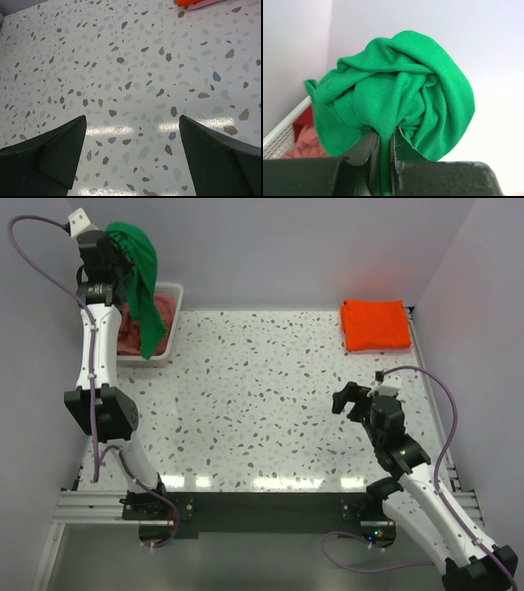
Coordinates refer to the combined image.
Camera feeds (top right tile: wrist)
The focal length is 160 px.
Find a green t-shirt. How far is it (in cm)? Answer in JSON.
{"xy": [401, 89], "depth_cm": 12.1}
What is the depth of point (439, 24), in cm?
26.4
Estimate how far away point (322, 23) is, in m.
0.322
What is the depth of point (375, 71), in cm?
12.8
